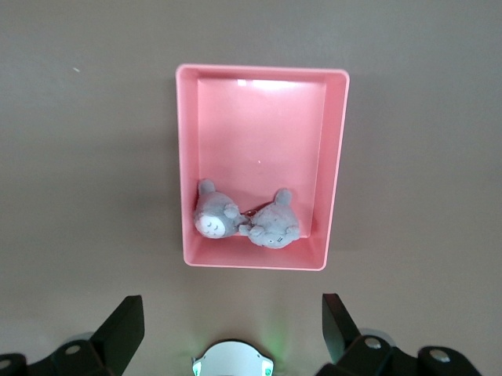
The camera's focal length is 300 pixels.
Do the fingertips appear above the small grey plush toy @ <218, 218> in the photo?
No.
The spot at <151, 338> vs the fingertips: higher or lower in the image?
Lower.
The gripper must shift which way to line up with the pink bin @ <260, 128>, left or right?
Right.
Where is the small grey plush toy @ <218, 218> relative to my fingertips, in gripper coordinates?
4.4 cm to the left / 3.1 cm down / 35.0 cm forward.
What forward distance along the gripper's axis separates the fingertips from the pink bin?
39.1 cm.
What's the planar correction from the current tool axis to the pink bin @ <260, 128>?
2.9 cm to the right / 12.2 cm up.
